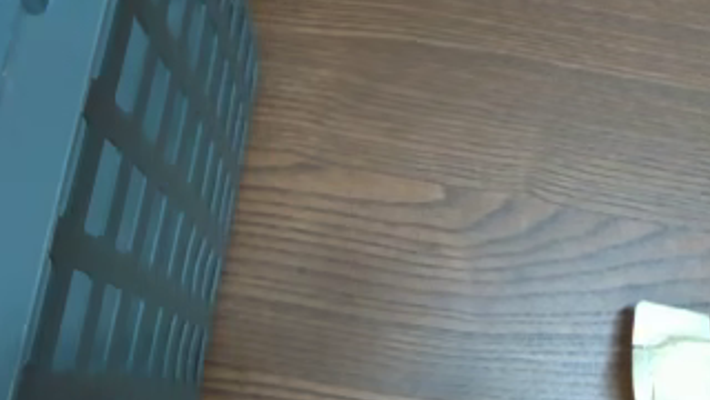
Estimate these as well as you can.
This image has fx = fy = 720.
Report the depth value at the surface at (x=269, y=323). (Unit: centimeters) Around 40.9 centimeters.
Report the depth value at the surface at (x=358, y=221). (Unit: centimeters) Around 42.1 centimeters.
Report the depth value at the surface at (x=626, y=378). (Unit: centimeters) Around 38.2 centimeters.
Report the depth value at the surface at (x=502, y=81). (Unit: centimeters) Around 43.8 centimeters.
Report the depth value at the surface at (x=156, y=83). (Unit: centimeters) Around 24.5 centimeters.
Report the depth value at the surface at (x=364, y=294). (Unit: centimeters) Around 40.9 centimeters.
